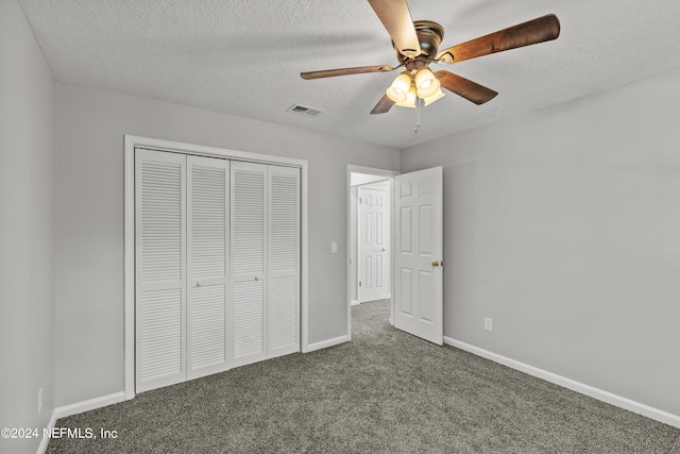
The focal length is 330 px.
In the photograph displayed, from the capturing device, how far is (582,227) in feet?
8.71

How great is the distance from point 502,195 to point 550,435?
6.60ft

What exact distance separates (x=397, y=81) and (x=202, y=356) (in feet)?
9.04

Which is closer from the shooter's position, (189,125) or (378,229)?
(189,125)

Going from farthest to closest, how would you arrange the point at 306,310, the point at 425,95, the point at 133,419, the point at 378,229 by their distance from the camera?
the point at 378,229
the point at 306,310
the point at 133,419
the point at 425,95

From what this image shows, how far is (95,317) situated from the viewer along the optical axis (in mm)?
2459

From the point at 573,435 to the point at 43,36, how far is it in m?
3.99

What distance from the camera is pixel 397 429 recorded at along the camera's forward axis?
85.4 inches

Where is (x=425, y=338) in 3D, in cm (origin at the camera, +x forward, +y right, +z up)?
(383, 100, -131)

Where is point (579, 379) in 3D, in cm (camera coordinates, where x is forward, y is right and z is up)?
(267, 196, -124)

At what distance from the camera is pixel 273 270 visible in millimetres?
3369

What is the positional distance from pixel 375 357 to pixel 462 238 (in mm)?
1579

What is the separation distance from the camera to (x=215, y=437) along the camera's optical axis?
2.09m

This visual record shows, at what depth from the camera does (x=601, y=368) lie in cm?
254

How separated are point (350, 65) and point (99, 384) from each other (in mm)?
2955

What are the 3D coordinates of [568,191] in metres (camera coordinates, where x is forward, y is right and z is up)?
(2.74, 1.92, 0.29)

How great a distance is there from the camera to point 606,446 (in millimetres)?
2006

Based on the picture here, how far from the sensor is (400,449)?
77.6 inches

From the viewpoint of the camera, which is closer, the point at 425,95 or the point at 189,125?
the point at 425,95

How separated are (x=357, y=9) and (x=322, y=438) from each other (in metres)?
2.47

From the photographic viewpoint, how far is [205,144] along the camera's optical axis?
9.66 feet

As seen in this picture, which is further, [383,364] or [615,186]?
[383,364]

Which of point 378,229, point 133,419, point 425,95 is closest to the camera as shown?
point 425,95
